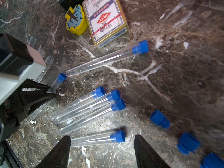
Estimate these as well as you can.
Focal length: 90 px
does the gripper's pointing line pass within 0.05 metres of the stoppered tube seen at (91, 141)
no
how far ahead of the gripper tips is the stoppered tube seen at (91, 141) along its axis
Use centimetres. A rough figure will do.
5
